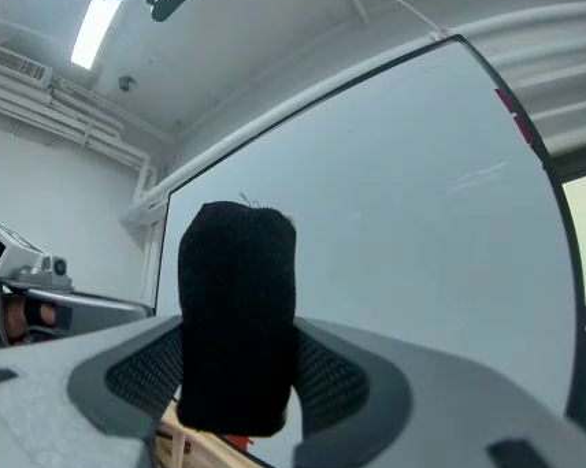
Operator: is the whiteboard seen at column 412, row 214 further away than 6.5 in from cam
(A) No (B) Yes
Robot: (B) Yes
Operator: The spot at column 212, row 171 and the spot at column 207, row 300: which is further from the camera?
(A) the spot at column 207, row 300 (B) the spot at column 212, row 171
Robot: (B) the spot at column 212, row 171
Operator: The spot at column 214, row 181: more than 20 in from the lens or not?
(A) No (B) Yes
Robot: (B) Yes
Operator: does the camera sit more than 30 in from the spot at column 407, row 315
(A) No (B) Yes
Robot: (A) No
